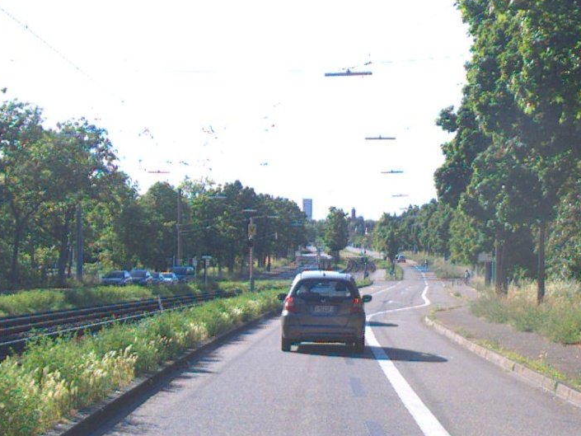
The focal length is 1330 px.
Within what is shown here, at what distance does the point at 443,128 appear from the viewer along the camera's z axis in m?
52.9

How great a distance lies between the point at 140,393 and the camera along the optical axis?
53.0ft

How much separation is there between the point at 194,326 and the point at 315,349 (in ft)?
8.85

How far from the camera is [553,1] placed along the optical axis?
1509 cm

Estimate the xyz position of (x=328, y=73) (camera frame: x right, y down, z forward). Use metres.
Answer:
(1.28, -4.61, 44.82)

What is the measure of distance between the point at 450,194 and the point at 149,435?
4068 centimetres

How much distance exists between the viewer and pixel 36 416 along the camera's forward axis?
10472 millimetres

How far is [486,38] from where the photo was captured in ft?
96.1

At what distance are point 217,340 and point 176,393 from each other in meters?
11.1

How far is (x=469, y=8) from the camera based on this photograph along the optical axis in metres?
30.6

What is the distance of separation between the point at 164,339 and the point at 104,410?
24.2 feet

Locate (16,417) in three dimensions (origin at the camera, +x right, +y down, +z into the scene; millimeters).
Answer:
(-2084, 1450, 10174)

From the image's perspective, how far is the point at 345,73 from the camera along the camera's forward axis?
147ft

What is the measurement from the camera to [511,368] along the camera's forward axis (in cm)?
2268

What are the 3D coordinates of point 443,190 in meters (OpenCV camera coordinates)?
(6.06, -1.03, 52.30)

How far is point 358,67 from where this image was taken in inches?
1767
